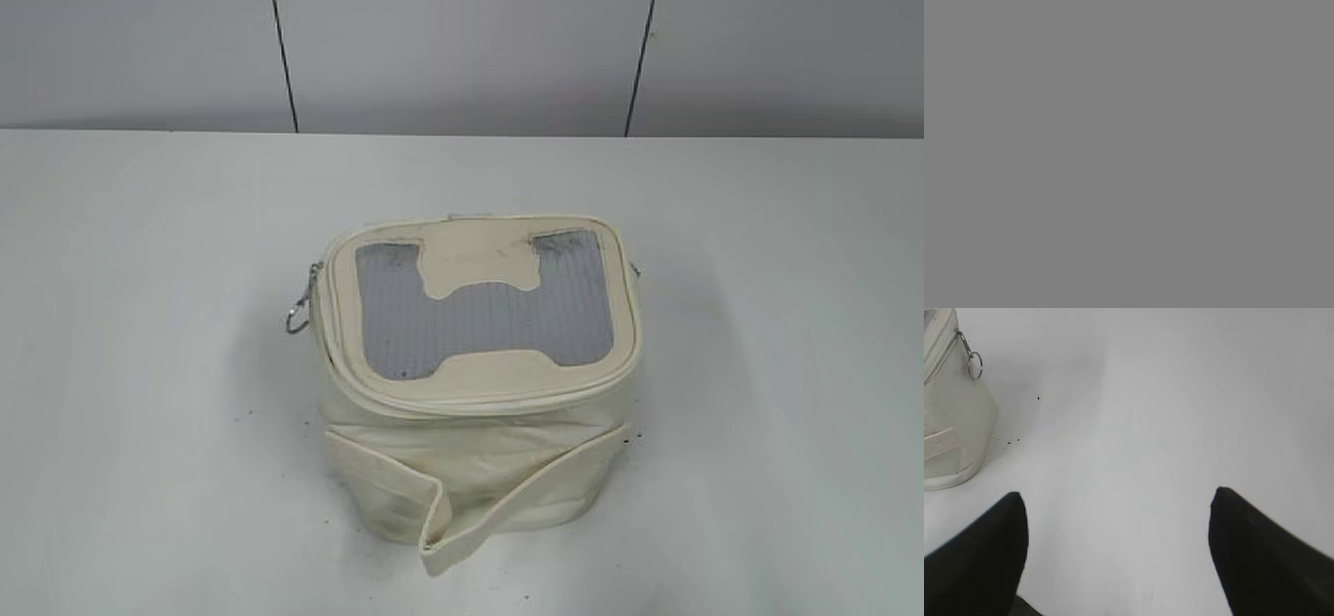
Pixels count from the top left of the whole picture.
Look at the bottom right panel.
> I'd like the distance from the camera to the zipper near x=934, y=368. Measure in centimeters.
30.7 centimeters
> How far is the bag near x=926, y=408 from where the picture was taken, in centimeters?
30.2 centimeters
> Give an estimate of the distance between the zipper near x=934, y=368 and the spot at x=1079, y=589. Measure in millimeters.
233 millimeters
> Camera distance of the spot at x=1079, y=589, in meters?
0.319 meters
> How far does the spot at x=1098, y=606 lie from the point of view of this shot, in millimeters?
311 millimeters
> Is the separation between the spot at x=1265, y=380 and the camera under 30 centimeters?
no
